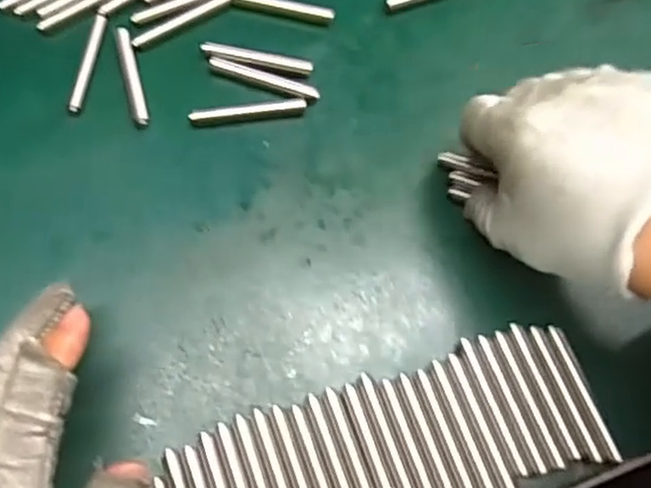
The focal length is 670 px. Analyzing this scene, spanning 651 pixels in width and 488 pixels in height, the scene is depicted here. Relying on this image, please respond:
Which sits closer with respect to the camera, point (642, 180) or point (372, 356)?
point (642, 180)

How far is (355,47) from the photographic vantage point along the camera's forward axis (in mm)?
360

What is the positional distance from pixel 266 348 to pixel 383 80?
0.507ft

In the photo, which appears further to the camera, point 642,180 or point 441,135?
point 441,135

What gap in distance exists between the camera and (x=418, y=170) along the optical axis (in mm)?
333

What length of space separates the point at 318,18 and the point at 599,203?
0.618ft

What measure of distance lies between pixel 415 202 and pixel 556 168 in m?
0.086

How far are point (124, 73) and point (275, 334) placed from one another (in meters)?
0.157

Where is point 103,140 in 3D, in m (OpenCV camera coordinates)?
(-0.113, -0.053, 0.328)

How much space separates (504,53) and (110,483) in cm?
28.5

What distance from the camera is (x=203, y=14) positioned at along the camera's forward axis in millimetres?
354

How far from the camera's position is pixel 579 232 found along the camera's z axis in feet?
0.811

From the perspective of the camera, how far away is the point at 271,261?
31.3cm

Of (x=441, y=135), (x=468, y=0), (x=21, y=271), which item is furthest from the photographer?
(x=468, y=0)

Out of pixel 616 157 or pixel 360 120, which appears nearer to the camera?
pixel 616 157

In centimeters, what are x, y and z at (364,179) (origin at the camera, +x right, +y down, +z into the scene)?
(1.8, -3.3, 33.2)

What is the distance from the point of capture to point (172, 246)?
0.314m

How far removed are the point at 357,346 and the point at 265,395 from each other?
1.83 inches

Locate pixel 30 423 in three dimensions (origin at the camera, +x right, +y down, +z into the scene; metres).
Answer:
(-0.096, 0.058, 0.212)

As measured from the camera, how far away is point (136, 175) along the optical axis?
12.76 inches

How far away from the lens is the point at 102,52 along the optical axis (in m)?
0.339

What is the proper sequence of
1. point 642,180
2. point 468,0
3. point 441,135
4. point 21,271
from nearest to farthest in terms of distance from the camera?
point 642,180 < point 21,271 < point 441,135 < point 468,0

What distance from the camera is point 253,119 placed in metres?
0.339
